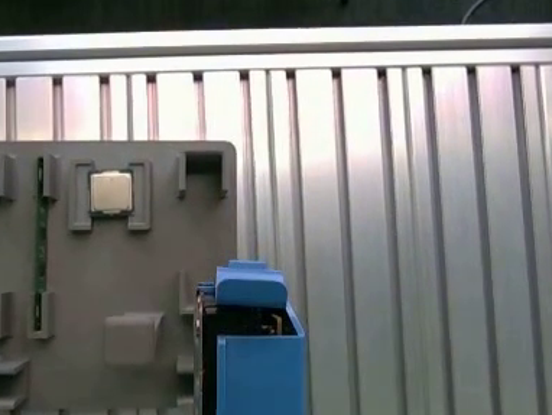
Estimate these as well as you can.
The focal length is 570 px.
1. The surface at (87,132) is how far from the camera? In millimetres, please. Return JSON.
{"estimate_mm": 463}
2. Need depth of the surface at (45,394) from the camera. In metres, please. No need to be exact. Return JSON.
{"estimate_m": 0.43}
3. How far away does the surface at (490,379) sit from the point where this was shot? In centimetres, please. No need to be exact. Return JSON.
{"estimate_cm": 49}
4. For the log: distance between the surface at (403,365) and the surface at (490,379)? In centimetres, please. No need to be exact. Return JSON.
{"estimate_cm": 7}
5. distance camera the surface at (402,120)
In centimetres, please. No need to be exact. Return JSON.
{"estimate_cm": 51}
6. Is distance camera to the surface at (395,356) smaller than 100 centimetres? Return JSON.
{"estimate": true}
